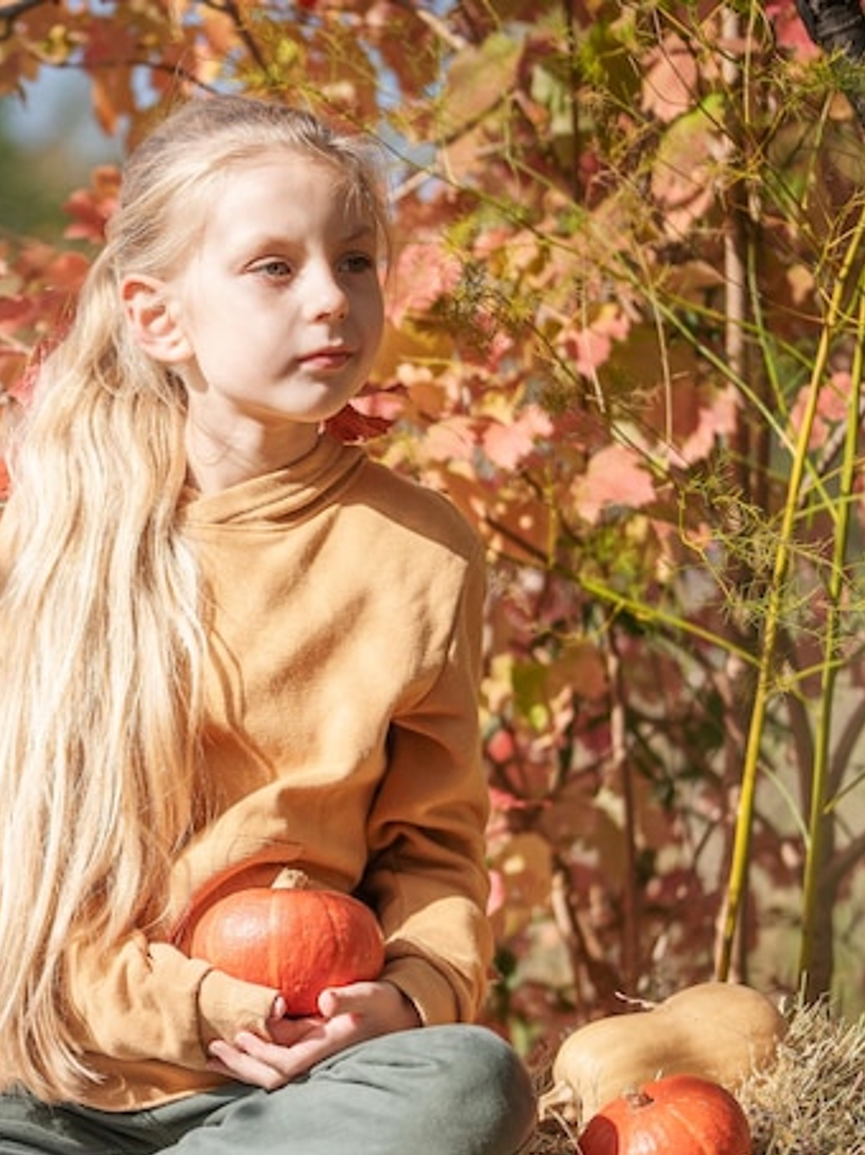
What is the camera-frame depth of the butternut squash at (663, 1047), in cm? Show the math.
Opposite edges: (551, 1078), (785, 1023)
Physical size across the line of sight ≈ 30.0 cm
Apparent size = √((785 − 551)² + (1078 − 1023)²) = 240 px
Focal length ≈ 2030 px
Depth = focal length × physical size ÷ apparent size = 2030 × 30.0 ÷ 240 = 253.8 cm
